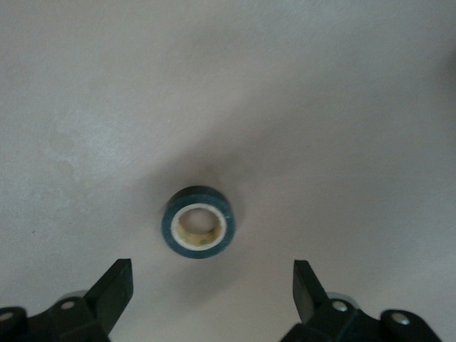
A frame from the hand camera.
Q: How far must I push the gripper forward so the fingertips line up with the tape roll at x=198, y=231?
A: 2.2 inches or so.
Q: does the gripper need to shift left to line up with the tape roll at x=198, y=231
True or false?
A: True
